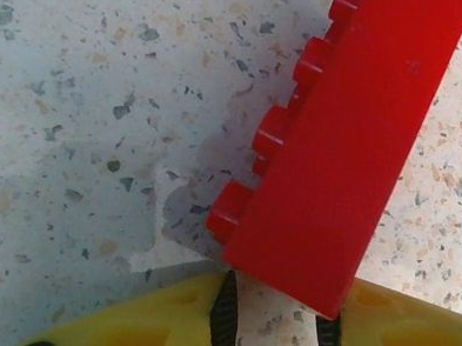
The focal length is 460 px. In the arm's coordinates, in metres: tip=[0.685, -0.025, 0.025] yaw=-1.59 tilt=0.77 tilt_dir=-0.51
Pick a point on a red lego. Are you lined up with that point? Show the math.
Red lego: pixel (332, 150)
Where the gripper would land if lowered vertically: (264, 292)
Offset right in the picture: about -0.002 m
Offset up in the picture: about 0.027 m
Picture right, in the arm's axes = (cos(yaw), sin(yaw)) = (cos(-1.59), sin(-1.59)) = (-0.019, -1.000)
Picture up, in the arm's axes = (-sin(yaw), cos(yaw)) = (1.000, -0.019)
Move = offset right * picture right + offset up * picture up = -0.002 * (-0.019, -1.000) + 0.027 * (1.000, -0.019) = (0.027, 0.001) m
Goal = tip + move = (0.685, -0.025) + (0.027, 0.001) = (0.712, -0.024) m
Distance to move = sqrt(0.027^2 + 0.001^2) = 0.027 m
Lined up (within 0.02 m)? 0.027 >= 0.02, so no
